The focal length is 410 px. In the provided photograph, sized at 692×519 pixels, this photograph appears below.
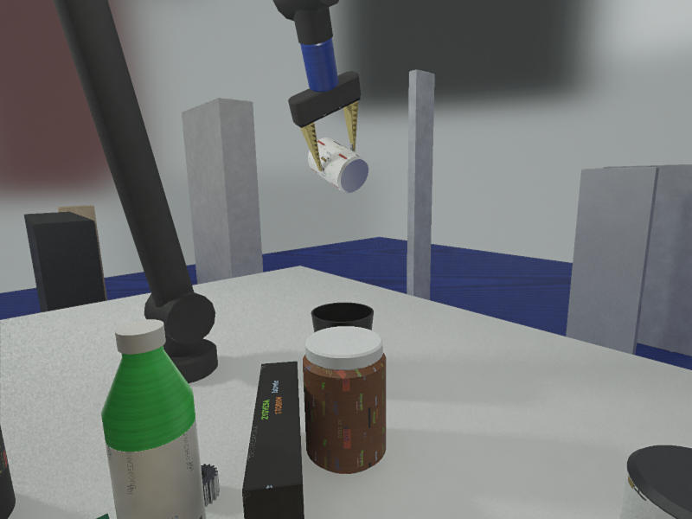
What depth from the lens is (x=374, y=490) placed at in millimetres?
372

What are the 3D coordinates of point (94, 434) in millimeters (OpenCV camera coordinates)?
(-287, 200, 464)

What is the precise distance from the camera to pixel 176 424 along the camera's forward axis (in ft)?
0.903

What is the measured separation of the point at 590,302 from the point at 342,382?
5.233 feet

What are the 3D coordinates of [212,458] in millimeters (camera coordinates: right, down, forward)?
(-138, 206, 420)

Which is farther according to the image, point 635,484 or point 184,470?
point 184,470

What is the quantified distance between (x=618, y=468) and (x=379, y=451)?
0.232m

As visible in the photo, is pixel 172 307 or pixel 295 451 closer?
pixel 295 451

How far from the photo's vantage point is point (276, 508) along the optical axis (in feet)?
0.873

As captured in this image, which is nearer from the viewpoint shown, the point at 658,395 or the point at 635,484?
the point at 635,484

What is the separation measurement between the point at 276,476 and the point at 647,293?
2.584 meters

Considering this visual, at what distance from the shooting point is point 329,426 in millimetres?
380

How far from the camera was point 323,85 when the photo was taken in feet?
2.161

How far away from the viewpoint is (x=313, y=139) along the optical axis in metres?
0.718

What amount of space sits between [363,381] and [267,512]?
0.137m

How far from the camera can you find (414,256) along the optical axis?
1910 mm

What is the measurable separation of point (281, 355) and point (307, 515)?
32.8cm

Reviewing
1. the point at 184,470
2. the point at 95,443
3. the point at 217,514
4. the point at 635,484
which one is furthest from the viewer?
the point at 95,443

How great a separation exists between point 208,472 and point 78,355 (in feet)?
1.462

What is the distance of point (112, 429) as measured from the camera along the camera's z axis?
0.263 m

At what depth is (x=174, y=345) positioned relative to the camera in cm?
57.8

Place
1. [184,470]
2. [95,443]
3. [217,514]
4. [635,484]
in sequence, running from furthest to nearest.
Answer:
[95,443]
[217,514]
[184,470]
[635,484]

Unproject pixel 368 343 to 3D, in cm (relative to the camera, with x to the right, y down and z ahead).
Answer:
(2.2, 8.2, 39.3)
